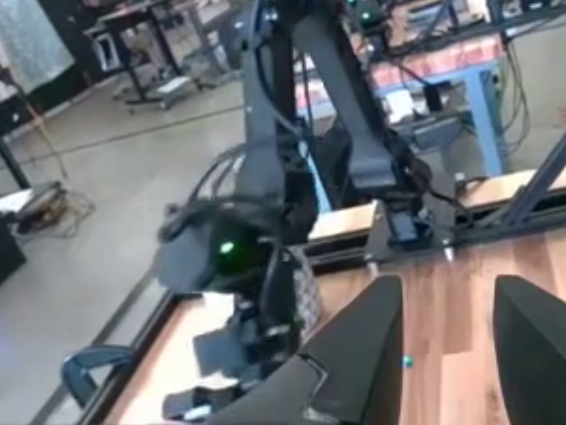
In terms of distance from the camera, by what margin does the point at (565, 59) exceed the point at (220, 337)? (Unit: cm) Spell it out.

Three hundred seven centimetres

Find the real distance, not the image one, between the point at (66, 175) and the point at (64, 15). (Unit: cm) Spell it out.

One hundred forty-eight centimetres

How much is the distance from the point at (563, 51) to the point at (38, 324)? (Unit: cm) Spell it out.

Three hundred forty-five centimetres

